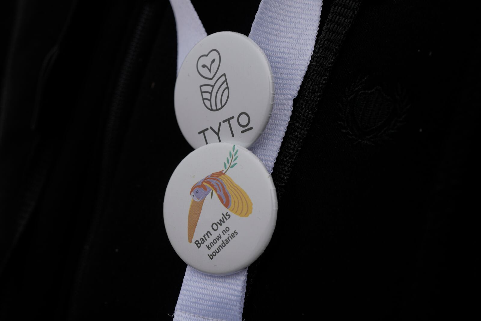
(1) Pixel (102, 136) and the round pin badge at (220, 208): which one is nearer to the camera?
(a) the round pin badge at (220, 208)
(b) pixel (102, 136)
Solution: (a) the round pin badge at (220, 208)
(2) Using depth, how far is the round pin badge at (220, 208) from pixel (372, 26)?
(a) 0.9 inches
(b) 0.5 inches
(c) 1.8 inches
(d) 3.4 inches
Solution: (d) 3.4 inches
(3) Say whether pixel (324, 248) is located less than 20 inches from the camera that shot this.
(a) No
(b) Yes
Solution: (b) Yes
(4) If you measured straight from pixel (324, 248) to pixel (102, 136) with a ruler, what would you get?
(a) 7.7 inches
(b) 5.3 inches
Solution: (b) 5.3 inches
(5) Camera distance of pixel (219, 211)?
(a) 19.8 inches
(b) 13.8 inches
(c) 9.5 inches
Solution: (c) 9.5 inches
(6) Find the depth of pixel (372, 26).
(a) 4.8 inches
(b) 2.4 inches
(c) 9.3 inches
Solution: (c) 9.3 inches
